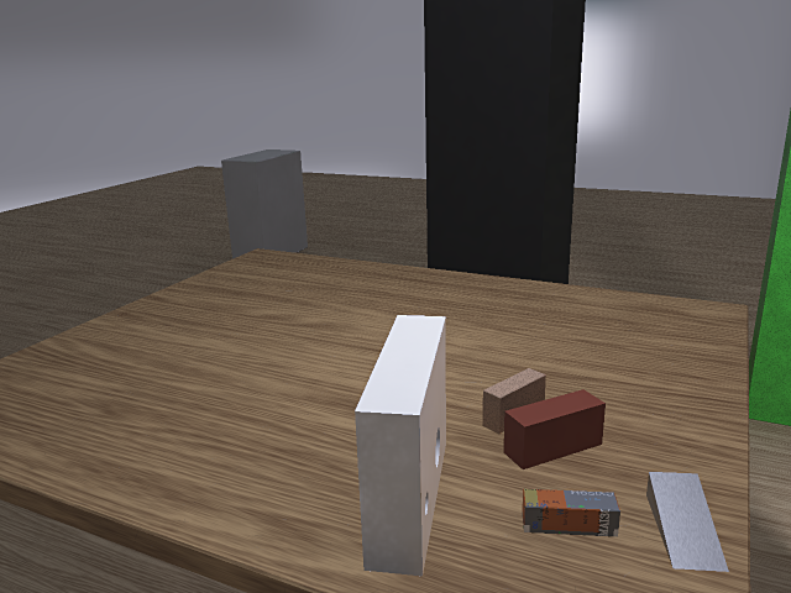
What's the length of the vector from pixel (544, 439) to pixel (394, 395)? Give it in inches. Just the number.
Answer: 8.9
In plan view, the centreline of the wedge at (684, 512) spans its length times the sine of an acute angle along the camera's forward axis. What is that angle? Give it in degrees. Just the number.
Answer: 83
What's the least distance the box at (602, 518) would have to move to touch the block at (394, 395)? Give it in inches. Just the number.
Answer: 3.1
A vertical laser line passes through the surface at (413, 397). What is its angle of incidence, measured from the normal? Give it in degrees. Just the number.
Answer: 0
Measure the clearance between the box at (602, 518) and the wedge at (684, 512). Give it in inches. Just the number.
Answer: 1.5
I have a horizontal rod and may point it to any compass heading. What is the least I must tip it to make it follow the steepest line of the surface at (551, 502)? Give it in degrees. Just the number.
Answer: 2
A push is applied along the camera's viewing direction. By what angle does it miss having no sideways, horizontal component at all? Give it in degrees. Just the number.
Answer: 70
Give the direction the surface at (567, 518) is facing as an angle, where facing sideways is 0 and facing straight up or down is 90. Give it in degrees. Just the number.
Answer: 0
